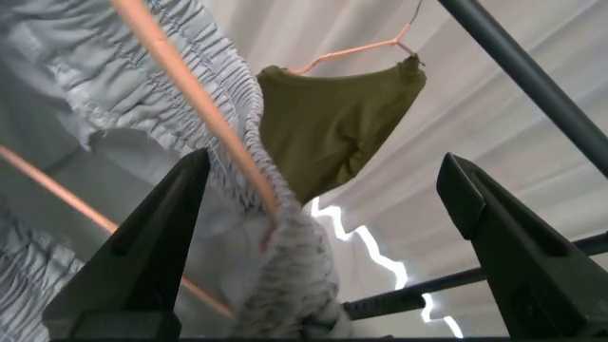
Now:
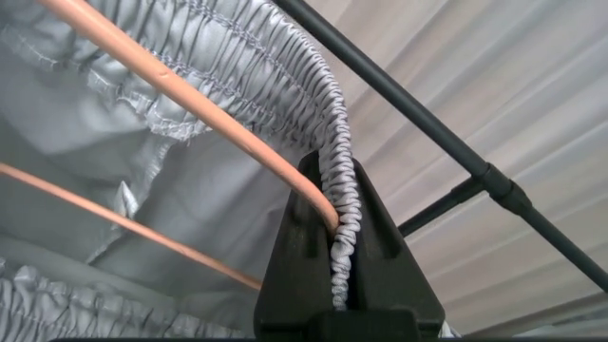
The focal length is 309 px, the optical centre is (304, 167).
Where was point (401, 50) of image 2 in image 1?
[534, 44]
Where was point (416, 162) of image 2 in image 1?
[523, 174]
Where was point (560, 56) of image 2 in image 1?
out of view
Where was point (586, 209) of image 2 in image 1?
out of view
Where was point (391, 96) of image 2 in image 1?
[560, 109]
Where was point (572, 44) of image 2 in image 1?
out of view
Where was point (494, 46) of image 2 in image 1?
out of view
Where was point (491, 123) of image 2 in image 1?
out of view
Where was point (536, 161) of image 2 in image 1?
out of view
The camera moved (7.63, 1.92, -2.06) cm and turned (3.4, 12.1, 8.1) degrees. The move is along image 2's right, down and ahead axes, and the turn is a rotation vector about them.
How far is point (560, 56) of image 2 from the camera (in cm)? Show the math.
In image 1: out of view, so can't triangulate
Depth: about 86.7 cm
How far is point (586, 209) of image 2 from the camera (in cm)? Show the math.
In image 1: out of view, so can't triangulate
Depth: about 108.6 cm
